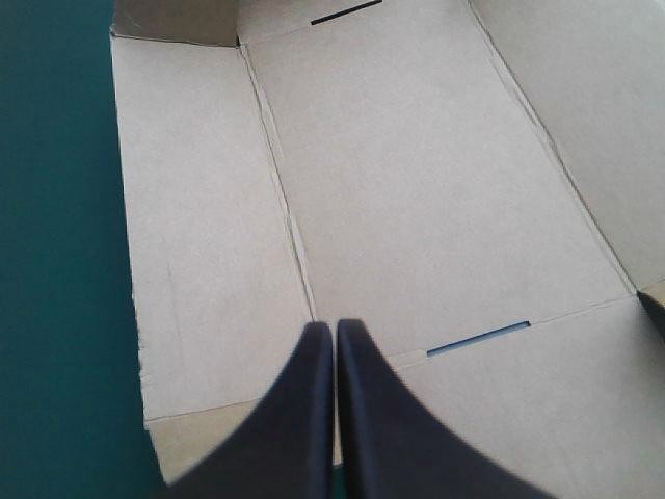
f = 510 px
<question>What depth does the camera see the point at 240,435 at in centimeters? No need to be exact.</question>
<answer>7</answer>
<question>Which one is less deep in the scene, the point at 186,424 or the point at 253,194?</question>
<answer>point at 186,424</answer>
<question>Can you tell how far the point at 241,116 is from the camera in centimeters? No need to be exact.</question>
<answer>37</answer>
<question>Using depth, how far is the point at 566,209 from the point at 186,424 in centimeters? No need to be exact.</question>
<answer>24</answer>
